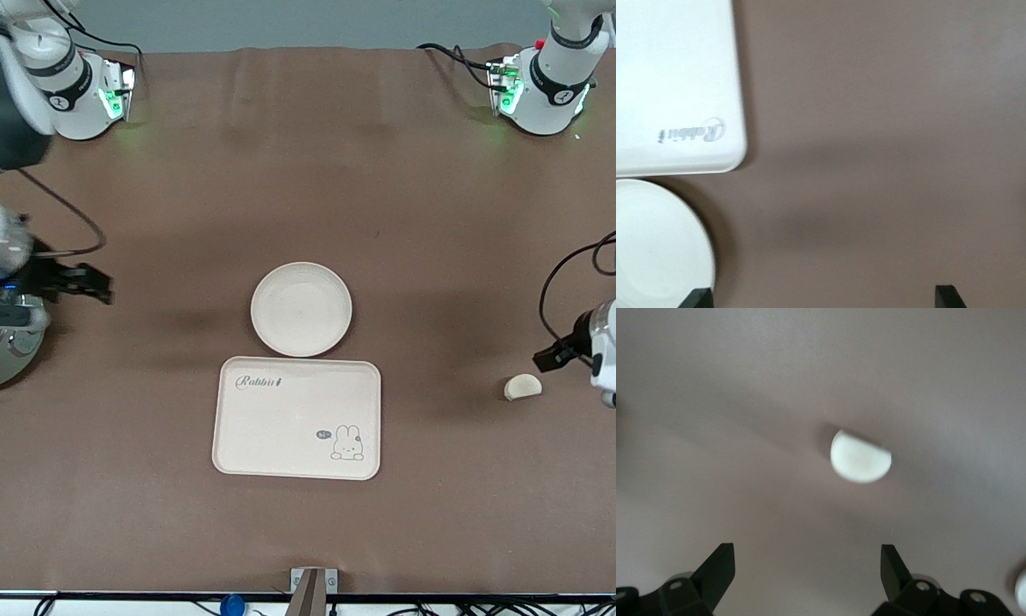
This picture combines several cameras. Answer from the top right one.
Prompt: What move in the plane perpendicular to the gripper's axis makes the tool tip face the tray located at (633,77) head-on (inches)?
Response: In the wrist camera view, aligning the jaws with the tray located at (633,77) takes a move of 9.3in left and 4.7in up.

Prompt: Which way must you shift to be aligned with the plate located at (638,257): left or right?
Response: To bring the tool in line with the plate located at (638,257), nudge it left.

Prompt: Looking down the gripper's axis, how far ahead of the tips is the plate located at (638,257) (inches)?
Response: Along the gripper's pointing direction, the plate located at (638,257) lies ahead of the fingertips by 11.9in.

